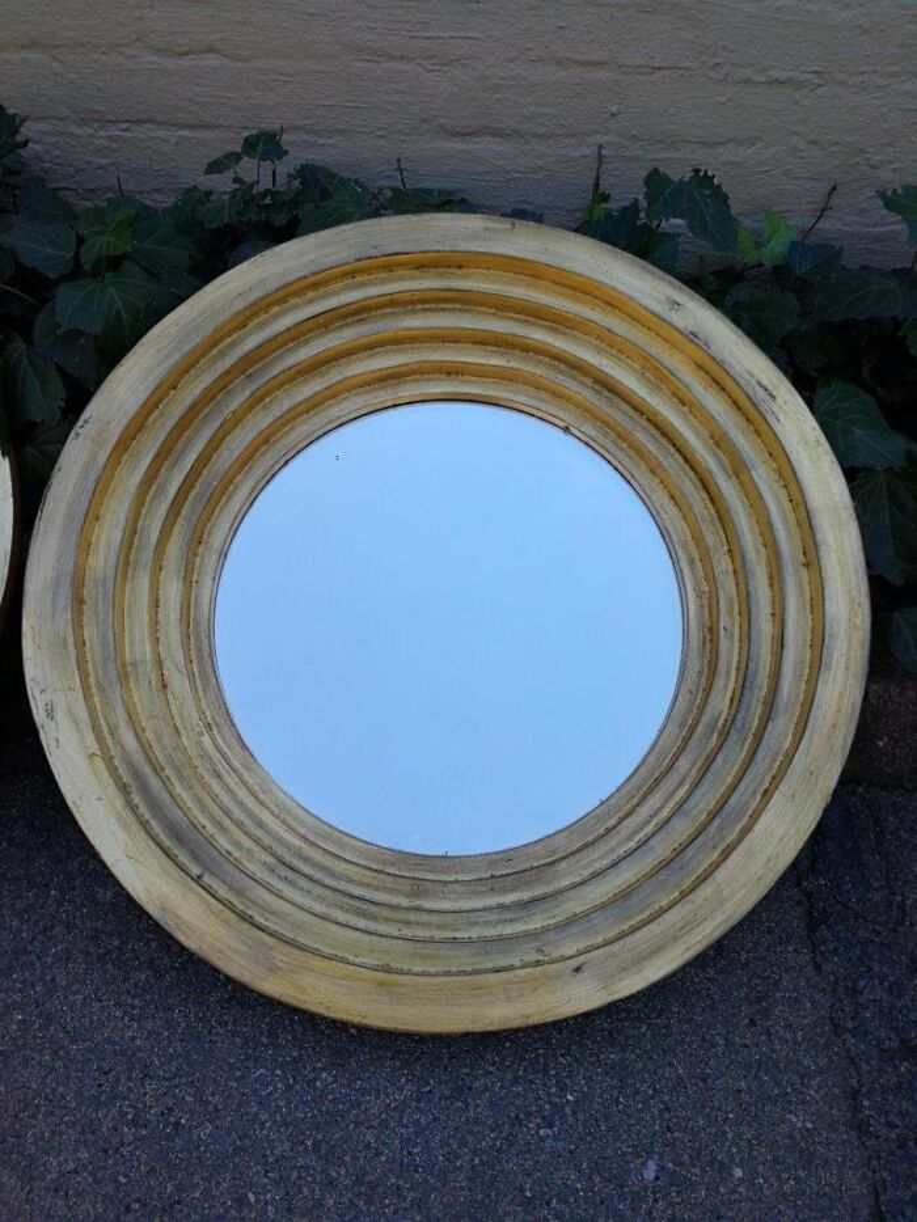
I want to know how far the green ivy leaf at (x=126, y=308) is from the camera. No need to be exact. Answer: Somewhere near 162 cm.
what is distance of the spot at pixel (x=402, y=439) to the camera
No need to be exact. Answer: About 154 cm.
How far from the camera would you say the spot at pixel (x=747, y=309) is? No need to be exact. Answer: That's 172 cm.
Depth estimate for the spot at pixel (x=842, y=997), please. No need to be exact. Answer: About 158 cm.
